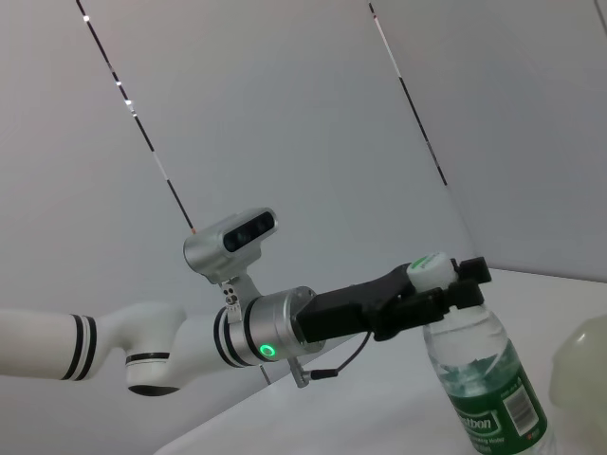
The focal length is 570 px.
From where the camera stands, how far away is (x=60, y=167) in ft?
2.61

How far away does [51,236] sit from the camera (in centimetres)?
79.9

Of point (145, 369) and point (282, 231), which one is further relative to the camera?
point (282, 231)

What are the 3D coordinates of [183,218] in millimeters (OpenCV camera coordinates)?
(-186, -15, 847)

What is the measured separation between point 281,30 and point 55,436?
2.196 ft

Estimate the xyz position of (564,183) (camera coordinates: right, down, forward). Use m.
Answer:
(0.311, -0.055, 0.707)

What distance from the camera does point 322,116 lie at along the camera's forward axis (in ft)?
2.93

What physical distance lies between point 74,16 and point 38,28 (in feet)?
0.16

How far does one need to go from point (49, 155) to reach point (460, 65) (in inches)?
22.44

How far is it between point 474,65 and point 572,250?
27.2cm

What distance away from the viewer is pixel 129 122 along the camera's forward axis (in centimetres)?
81.8

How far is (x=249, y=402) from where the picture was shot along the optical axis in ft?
2.77

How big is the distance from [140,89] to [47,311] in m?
0.34

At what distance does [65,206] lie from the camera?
801mm

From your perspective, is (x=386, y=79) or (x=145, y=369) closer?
(x=145, y=369)

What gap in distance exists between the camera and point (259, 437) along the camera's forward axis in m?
0.72

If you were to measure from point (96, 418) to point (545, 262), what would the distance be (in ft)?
2.21

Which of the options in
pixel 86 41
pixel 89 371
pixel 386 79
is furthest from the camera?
pixel 386 79

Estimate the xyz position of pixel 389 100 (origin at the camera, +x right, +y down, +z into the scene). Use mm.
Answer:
(127, -207, 923)

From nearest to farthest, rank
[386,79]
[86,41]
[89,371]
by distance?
[89,371]
[86,41]
[386,79]

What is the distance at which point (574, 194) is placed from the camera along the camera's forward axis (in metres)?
0.70

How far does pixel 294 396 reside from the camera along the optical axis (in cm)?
79.2
